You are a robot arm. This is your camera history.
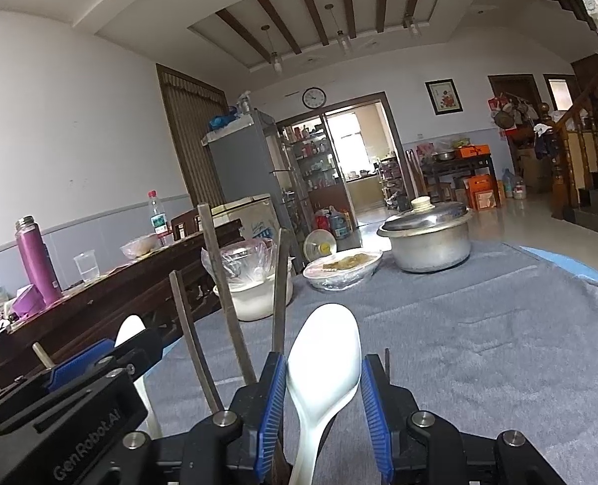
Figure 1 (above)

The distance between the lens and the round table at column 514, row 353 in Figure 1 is 0.27 m.
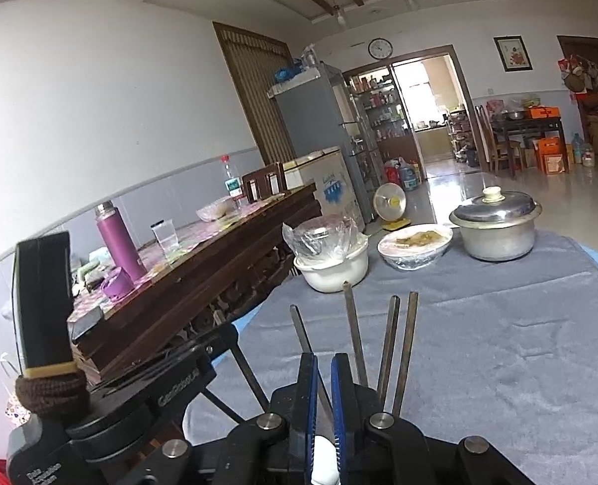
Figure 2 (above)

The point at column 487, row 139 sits 3.75 m from the camera.
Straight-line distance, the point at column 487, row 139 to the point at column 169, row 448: 4.92 m.
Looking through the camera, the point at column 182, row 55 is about 2.06 m away.
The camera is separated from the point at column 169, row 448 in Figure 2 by 0.06 m.
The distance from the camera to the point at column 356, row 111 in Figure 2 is 3.77 m.
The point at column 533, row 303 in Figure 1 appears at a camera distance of 0.34 m.
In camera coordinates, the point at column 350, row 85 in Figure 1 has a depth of 4.44 m.
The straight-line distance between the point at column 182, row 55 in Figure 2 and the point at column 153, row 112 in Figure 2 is 0.71 m.
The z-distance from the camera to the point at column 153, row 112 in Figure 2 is 1.80 m.
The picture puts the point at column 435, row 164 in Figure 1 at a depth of 3.90 m.
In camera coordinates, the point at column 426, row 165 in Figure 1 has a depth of 4.08 m.
